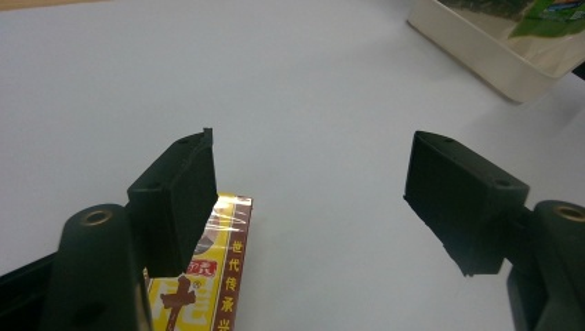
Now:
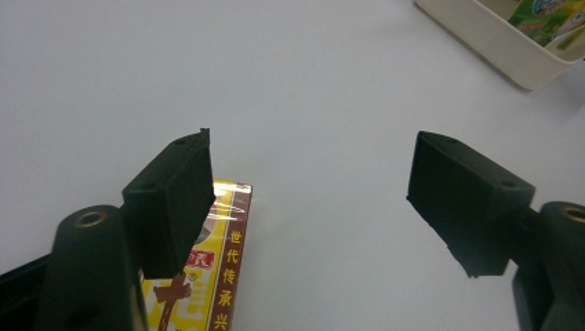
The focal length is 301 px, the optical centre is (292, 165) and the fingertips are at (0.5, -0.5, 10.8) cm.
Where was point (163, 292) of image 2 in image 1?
[169, 299]
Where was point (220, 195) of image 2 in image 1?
[221, 207]
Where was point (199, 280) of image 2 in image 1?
[203, 288]
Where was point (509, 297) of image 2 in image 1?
[504, 296]
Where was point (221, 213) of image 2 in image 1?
[223, 224]
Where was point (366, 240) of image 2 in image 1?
[364, 246]
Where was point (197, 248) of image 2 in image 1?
[201, 258]
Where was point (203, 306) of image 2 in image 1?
[207, 312]
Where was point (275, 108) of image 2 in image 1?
[274, 122]
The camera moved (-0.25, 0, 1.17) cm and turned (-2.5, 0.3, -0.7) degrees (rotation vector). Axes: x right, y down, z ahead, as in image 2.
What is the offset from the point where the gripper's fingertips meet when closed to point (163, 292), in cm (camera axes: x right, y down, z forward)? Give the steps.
In image 1: (169, 299)
Lens distortion: small
With the camera's turn undone = (169, 299) rotated by (2.5, -0.3, 0.7) degrees = (168, 282)
Parallax in y = 282 − 292 = -10 px
Pixels from centre = 282 − 165 = 117 px
Depth = (focal length × move down − pixels from centre × move ahead) / parallax = (301 × 0 − 117 × 1.17) / (-10) = (0 − 136.89) / (-10) = -136.89 / (-10) = 13.7 cm
Right of the camera = (x − centre x) × depth / focal length = (163 − 292) × 13.7 / 301 = -5.9 cm
Down from the camera = (y − centre y) × depth / focal length = (292 − 165) × 13.7 / 301 = 5.8 cm
Offset = (right, down, depth) − fingertips = (-5.9, 5.8, 13.7) − (0.5, -0.5, 10.8) = (-6.4, 6.3, 2.9) cm
Between the fingers? no
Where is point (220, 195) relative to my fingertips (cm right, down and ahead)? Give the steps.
In image 1: (221, 207)
Lens distortion: small
With the camera's turn undone = (221, 207) rotated by (2.5, -0.3, 0.7) degrees = (219, 193)
Parallax in y = 193 − 195 = -2 px, too small to triangulate
Estimated depth ≈ 17.8 cm
Right of the camera = (x − centre x) × depth / focal length = (220 − 292) × 17.8 / 301 = -4.3 cm
Down from the camera = (y − centre y) × depth / focal length = (195 − 165) × 17.8 / 301 = 1.8 cm
Offset = (right, down, depth) − fingertips = (-4.3, 1.8, 17.8) − (0.5, -0.5, 10.8) = (-4.8, 2.3, 7.0) cm
Between the fingers? no
